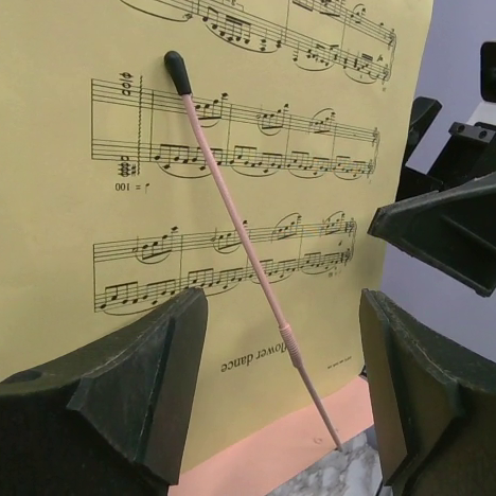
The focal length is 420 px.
Say whether the arm needs to shift left or right to align with the yellow sheet-music page @ column 108, row 219.
Options: right | left
left
Tell me if the pink rod @ column 190, row 109 is further right than the fingers.
Options: Yes | No
No
How far past the fingertips, in the pointing direction, is the yellow sheet-music page @ column 108, row 219?
Options: 1.5 centimetres | 2.9 centimetres | 10.3 centimetres | 5.4 centimetres
1.5 centimetres
